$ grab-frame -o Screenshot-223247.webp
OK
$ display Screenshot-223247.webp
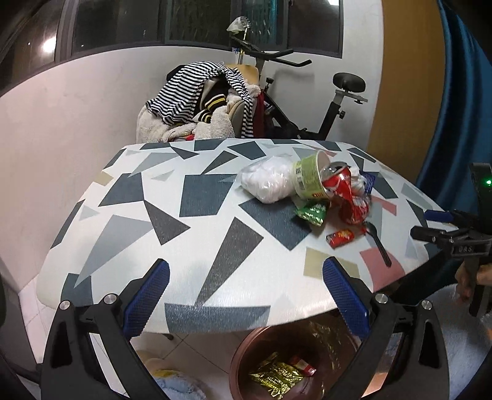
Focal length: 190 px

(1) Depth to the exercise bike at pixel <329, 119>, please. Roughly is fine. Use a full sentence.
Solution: The exercise bike at pixel <329, 119> is at a depth of 0.98 m.
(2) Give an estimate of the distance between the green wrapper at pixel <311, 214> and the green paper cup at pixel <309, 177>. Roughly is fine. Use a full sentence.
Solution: The distance of the green wrapper at pixel <311, 214> from the green paper cup at pixel <309, 177> is about 0.06 m.
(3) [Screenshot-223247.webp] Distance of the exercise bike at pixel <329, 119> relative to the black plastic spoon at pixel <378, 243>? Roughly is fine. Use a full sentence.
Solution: The actual distance between the black plastic spoon at pixel <378, 243> and the exercise bike at pixel <329, 119> is close to 0.97 m.
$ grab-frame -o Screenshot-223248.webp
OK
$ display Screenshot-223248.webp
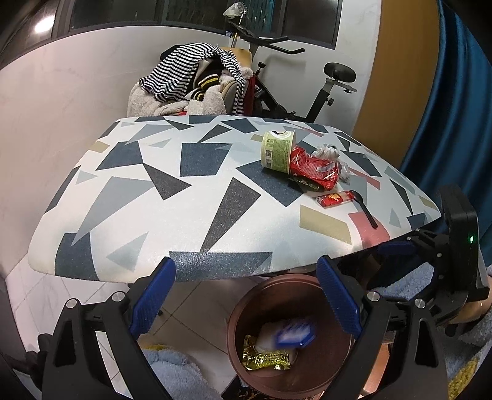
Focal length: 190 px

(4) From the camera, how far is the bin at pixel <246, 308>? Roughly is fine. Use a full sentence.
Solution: Seen from the camera, the bin at pixel <246, 308> lies at a depth of 0.32 m.
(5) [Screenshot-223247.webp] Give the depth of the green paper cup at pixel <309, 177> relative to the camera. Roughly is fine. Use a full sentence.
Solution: From the lens, the green paper cup at pixel <309, 177> is about 0.28 m away.
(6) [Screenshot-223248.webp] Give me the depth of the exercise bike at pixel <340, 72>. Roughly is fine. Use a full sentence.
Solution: The camera depth at the exercise bike at pixel <340, 72> is 0.78 m.
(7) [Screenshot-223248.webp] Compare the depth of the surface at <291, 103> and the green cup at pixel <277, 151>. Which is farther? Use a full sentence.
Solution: Of the two, the surface at <291, 103> and the green cup at pixel <277, 151>, the farther is the surface at <291, 103>.
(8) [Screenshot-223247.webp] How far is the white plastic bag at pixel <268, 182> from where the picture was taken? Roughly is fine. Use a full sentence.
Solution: Relative to the camera, the white plastic bag at pixel <268, 182> sits at a depth of 0.31 m.
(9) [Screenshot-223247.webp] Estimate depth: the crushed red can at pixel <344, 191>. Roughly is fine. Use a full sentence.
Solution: The distance between the lens and the crushed red can at pixel <344, 191> is 0.24 m.
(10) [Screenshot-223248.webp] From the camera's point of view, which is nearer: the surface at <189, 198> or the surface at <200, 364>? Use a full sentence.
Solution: The surface at <189, 198> and the surface at <200, 364> differ in depth, and the closer of them is the surface at <189, 198>.
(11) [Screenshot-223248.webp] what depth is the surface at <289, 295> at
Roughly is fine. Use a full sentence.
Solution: The distance between the lens and the surface at <289, 295> is 0.39 m.
